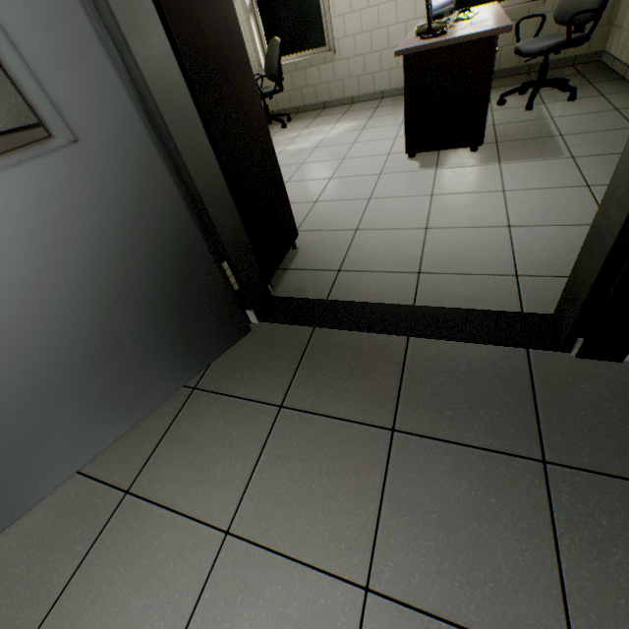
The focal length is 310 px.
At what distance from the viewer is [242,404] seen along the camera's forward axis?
1484 millimetres

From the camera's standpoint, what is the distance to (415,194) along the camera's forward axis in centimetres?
259

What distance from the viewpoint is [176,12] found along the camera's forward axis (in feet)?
3.92

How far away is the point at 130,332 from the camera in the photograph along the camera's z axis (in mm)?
1310

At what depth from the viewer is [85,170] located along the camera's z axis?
1012mm

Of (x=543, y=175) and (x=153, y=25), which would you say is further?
(x=543, y=175)

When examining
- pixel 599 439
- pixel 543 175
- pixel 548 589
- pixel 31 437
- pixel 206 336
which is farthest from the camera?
pixel 543 175

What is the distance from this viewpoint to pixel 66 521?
4.15 feet

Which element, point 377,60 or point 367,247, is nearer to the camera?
point 367,247

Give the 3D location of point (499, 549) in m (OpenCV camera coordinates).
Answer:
(0.55, 0.69, 0.93)

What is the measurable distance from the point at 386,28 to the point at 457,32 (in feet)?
9.16

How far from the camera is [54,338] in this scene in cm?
113

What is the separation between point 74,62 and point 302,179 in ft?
8.57

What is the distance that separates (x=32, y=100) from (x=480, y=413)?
1756mm

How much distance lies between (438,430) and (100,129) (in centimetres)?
157

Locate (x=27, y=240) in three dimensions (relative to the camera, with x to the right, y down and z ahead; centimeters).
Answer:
(-89, -23, 98)

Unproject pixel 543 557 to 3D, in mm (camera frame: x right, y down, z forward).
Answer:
(654, 693, 896)

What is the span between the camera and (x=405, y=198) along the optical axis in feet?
8.45

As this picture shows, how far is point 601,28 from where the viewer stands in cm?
389

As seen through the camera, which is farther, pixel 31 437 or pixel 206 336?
pixel 206 336

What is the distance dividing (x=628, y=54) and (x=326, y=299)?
4580 mm

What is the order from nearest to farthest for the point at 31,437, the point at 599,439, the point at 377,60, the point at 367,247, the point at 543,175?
the point at 599,439, the point at 31,437, the point at 367,247, the point at 543,175, the point at 377,60

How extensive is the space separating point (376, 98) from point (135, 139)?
5.25 meters
